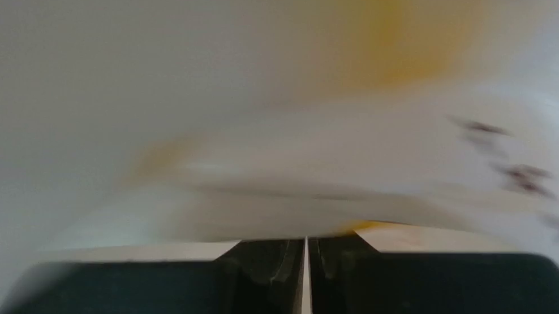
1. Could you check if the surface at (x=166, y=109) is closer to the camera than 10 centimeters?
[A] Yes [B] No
B
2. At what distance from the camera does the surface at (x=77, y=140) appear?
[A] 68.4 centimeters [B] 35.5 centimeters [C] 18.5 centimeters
C
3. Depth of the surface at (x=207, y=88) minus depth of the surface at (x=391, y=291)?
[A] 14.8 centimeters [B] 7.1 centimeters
A
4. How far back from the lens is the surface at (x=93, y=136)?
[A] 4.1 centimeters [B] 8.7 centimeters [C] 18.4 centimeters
C
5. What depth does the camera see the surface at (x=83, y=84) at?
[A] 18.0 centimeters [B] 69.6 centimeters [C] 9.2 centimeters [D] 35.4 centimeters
A
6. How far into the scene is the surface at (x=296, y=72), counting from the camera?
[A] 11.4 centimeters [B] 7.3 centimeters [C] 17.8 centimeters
C
